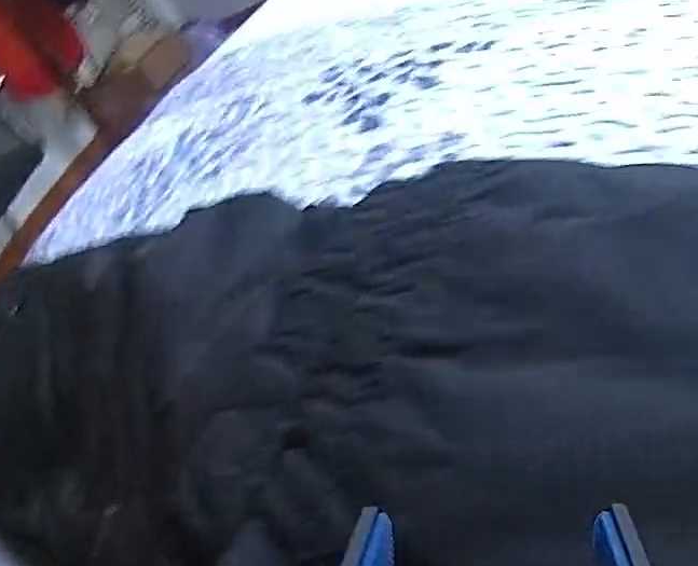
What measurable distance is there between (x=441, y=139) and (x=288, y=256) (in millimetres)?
151

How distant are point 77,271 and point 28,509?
161 mm

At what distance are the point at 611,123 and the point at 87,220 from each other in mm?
572

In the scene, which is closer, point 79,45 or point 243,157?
point 243,157

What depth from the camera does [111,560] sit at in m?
0.28

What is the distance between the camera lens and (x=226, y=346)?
1.008 feet

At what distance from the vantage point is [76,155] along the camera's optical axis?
240.7cm

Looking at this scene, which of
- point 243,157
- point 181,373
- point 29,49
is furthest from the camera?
point 29,49

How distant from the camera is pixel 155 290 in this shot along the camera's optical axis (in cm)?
35.7

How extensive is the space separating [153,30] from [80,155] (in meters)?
0.56

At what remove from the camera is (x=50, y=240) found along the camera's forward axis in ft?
2.45

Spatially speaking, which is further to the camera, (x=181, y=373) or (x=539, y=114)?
(x=539, y=114)

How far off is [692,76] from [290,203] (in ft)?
0.85

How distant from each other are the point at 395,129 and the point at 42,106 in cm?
213.2

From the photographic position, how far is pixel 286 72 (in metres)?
0.71

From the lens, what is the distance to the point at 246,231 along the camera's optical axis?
1.253ft

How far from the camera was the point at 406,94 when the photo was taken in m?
0.52

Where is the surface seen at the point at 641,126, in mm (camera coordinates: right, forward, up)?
(162, 342, 93)

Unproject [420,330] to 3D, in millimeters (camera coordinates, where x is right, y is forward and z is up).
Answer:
(28, 259, -19)

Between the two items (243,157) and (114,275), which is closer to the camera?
(114,275)

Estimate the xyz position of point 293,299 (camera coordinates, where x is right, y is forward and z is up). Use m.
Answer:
(-0.026, 0.314, -0.007)

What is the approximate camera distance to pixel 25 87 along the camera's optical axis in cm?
202.3

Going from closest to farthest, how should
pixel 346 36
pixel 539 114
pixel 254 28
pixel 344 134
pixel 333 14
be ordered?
1. pixel 539 114
2. pixel 344 134
3. pixel 346 36
4. pixel 333 14
5. pixel 254 28
